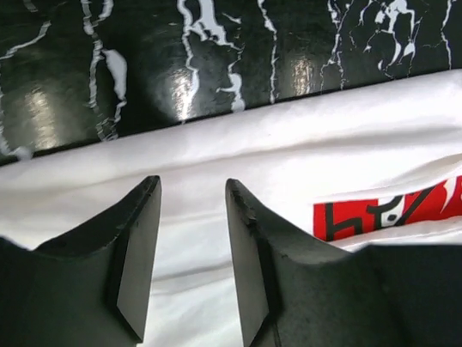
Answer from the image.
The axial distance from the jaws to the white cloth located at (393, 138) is 7 cm.
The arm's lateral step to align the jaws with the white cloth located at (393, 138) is 14 cm right.
